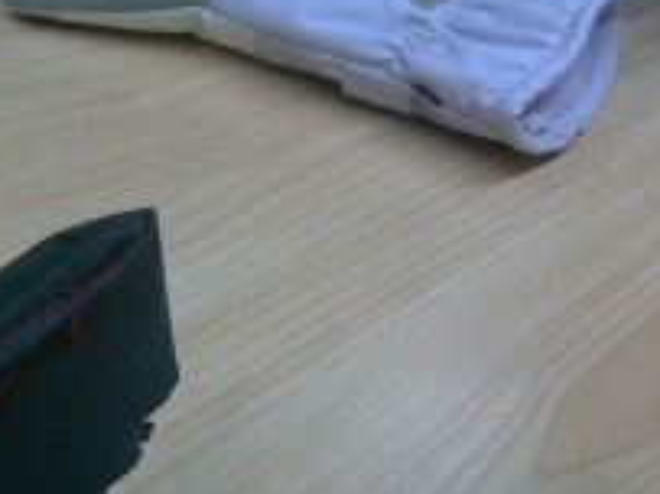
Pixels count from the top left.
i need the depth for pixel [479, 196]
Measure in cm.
21.3 centimeters

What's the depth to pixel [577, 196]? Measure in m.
0.212 meters

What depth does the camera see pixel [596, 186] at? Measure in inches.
8.5 inches

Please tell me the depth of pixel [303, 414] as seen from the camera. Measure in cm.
15.4 centimeters

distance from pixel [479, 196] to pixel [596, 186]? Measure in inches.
1.6 inches

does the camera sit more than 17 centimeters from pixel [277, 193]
yes

